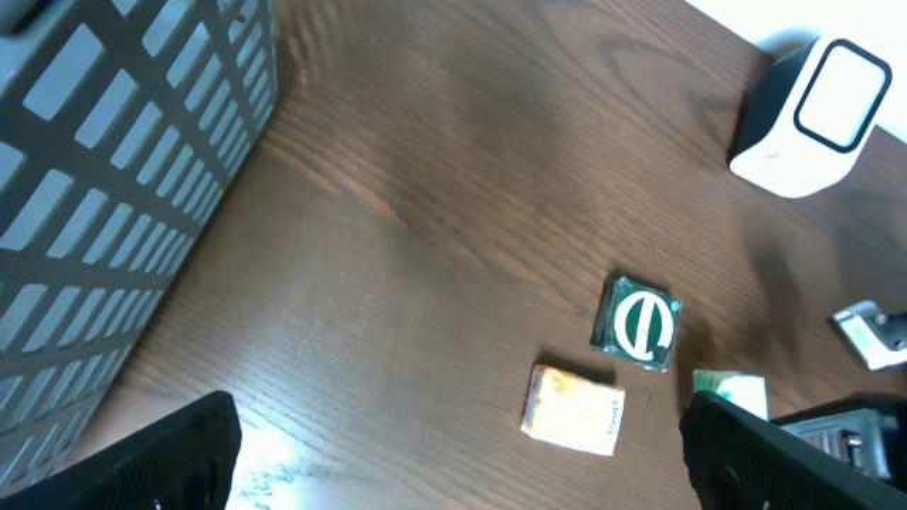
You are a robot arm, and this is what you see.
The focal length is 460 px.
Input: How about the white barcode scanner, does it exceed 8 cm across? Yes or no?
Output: Yes.
